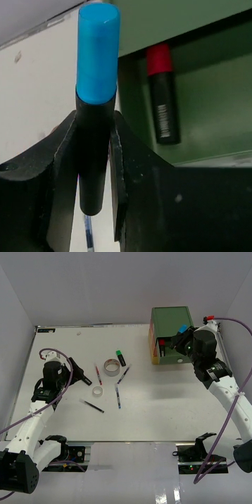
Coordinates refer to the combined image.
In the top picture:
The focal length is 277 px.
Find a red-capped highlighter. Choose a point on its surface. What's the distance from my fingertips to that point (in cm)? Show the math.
Where the fingertips would meet: pixel (96, 117), depth: about 14.9 cm
Red-capped highlighter: pixel (162, 90), depth: about 28.7 cm
Ahead = object depth - fingertip depth = 28.7 - 14.9 = 13.8 cm
Right of the fingertips: about 6.3 cm
Down from the fingertips: about -1.3 cm
Total distance = sqrt(ahead^2 + right^2 + down^2) = sqrt(13.8^2 + 6.3^2 + (-1.3)^2) = 15.2 cm
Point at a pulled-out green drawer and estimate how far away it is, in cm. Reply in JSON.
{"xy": [247, 90], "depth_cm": 25.2}
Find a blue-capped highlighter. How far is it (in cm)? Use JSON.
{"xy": [96, 55], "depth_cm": 9.6}
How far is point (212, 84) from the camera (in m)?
0.273
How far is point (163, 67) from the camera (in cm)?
29.2
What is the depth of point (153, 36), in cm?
24.6
